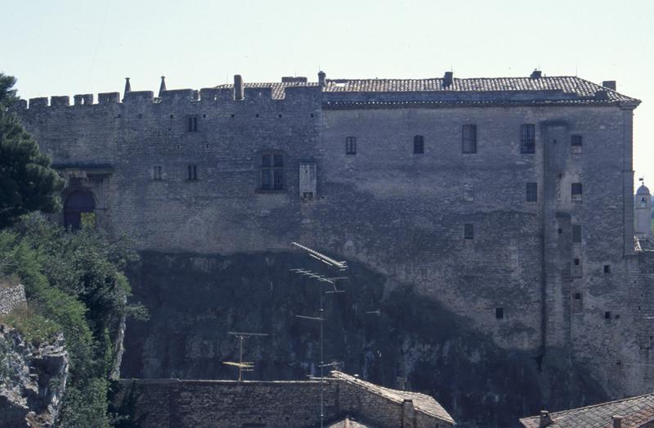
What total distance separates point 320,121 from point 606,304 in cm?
1258

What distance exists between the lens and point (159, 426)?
114 feet

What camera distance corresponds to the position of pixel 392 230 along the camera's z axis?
44.2 metres

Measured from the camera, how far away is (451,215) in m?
44.0

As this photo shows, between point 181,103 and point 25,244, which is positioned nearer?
point 25,244

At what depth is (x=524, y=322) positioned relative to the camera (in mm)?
43750

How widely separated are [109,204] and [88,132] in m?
2.93

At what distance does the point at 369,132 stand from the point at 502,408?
36.4ft

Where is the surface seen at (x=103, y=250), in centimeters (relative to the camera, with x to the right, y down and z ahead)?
(-753, 124, 4019)

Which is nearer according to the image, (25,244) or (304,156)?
(25,244)

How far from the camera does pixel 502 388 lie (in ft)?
141

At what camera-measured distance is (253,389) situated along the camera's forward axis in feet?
112

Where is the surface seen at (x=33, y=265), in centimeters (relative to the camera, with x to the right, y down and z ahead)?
(-812, 143, 3306)

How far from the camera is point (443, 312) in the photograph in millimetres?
43812

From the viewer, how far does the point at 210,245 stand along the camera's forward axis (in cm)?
4494

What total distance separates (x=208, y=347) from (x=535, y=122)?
14462mm

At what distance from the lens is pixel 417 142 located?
1732 inches

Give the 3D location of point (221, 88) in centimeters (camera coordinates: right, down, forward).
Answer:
(-399, -471, 4497)

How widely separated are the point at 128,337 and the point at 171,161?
270 inches

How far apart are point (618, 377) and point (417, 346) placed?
7612 millimetres
